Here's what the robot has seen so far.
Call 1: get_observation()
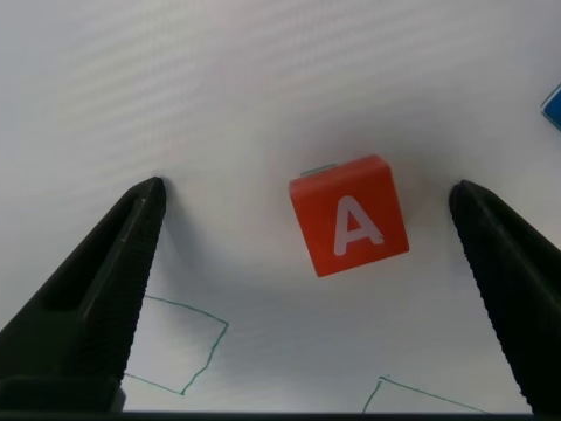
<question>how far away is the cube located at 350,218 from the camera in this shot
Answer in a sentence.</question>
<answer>Looking through the camera, the cube located at 350,218 is about 109 mm away.</answer>
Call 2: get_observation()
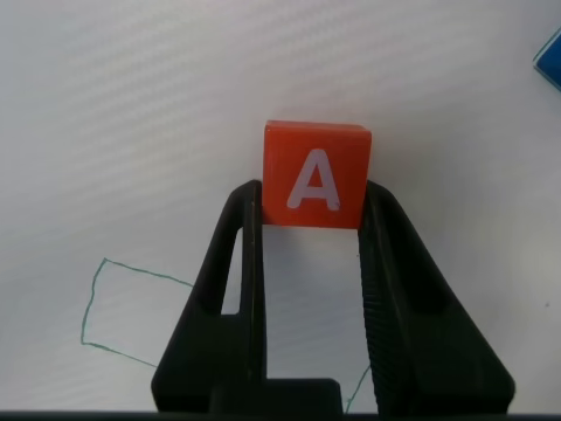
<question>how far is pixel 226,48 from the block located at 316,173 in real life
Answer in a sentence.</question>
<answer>As the crow flies, the block located at 316,173 to pixel 226,48 is 42 mm.</answer>
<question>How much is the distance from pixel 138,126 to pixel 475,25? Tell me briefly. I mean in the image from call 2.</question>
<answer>Going straight from pixel 138,126 to pixel 475,25 covers 98 mm.</answer>
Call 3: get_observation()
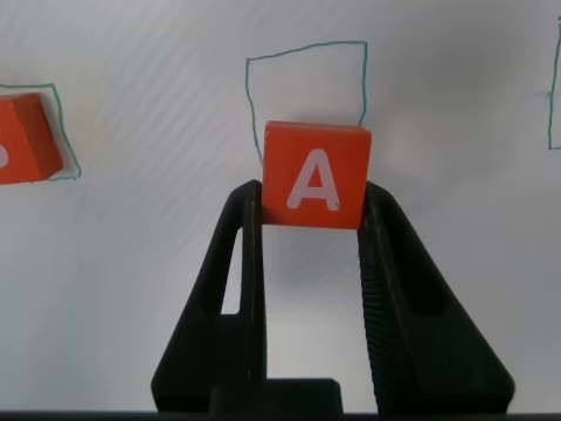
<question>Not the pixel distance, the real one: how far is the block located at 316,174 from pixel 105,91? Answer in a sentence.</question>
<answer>distance from the block located at 316,174 to pixel 105,91 is roughly 84 mm</answer>
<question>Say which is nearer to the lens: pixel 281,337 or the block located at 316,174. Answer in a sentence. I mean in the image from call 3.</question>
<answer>Pixel 281,337 and the block located at 316,174 differ in depth, and the closer of them is the block located at 316,174.</answer>
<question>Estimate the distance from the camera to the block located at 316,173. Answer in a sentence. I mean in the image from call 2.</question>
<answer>The range from the camera to the block located at 316,173 is 103 mm.</answer>
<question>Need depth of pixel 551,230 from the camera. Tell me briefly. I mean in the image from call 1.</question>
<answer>The depth at pixel 551,230 is 128 mm.</answer>
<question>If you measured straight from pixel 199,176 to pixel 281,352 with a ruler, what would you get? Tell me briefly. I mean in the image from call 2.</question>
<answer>The distance from pixel 199,176 to pixel 281,352 is 71 mm.</answer>
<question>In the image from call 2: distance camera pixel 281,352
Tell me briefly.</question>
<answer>From the lens, pixel 281,352 is about 139 mm away.</answer>
